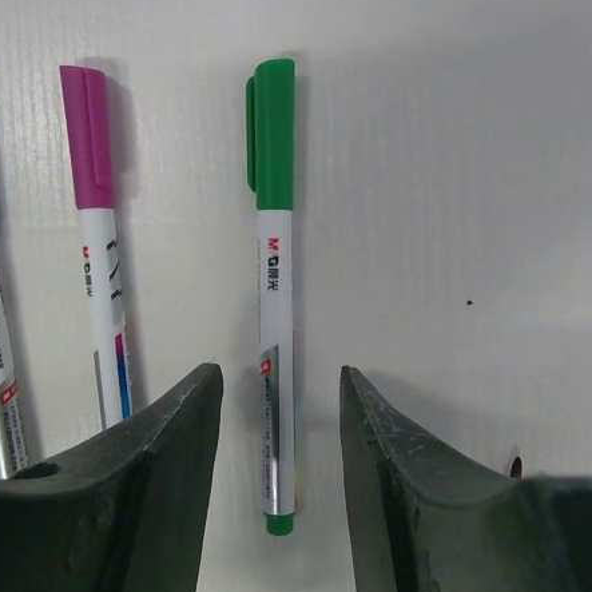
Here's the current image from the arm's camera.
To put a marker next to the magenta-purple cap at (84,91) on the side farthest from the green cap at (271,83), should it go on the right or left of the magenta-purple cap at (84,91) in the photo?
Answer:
left
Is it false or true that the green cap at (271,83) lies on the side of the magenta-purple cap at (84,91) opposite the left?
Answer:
true
